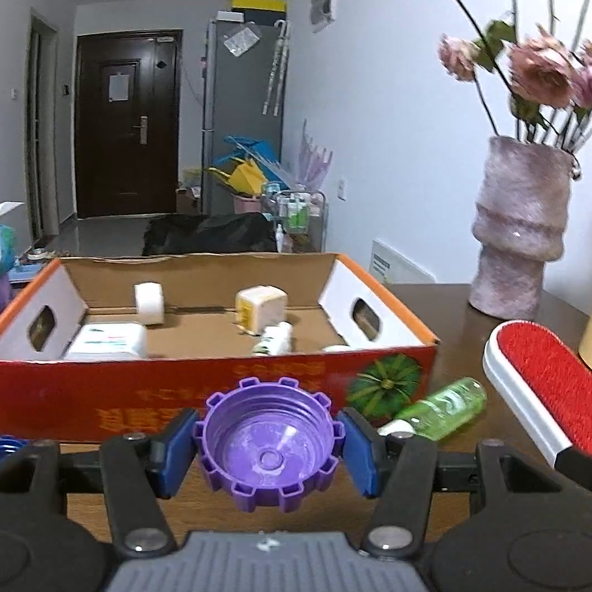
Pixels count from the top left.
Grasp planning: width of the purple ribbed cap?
Around 4.9 centimetres

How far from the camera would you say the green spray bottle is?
Around 27.9 centimetres

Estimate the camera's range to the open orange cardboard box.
Around 25.4 centimetres

